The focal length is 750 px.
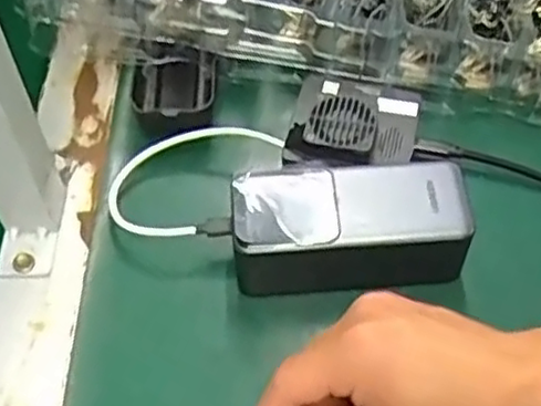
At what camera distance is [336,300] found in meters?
0.428

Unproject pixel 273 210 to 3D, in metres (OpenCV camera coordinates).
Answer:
(0.002, 0.004, 0.395)

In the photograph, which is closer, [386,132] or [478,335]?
[478,335]

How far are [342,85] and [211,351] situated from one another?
0.609 feet

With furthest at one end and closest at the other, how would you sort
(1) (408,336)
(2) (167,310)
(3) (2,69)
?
(2) (167,310) → (3) (2,69) → (1) (408,336)

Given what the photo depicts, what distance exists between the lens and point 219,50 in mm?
475

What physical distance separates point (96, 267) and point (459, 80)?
9.80 inches

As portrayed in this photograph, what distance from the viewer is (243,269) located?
41.5 centimetres

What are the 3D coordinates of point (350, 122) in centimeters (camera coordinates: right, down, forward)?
(4.7, -4.8, 44.7)

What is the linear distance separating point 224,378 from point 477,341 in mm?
144

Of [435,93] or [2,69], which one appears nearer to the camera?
[2,69]

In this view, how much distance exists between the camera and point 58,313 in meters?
0.427

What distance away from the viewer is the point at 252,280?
42.0 cm

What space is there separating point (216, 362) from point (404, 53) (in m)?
0.229

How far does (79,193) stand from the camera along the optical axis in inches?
18.49

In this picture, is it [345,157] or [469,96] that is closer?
[345,157]

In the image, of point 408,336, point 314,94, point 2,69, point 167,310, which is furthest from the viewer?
point 314,94

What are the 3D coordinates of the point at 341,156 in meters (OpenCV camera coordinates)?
(0.041, -0.027, 0.438)

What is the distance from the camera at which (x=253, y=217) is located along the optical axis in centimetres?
39.3

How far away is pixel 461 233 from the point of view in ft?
1.299

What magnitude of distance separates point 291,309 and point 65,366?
0.407ft

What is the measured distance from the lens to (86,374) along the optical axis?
0.408 metres

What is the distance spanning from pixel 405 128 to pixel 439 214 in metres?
0.080
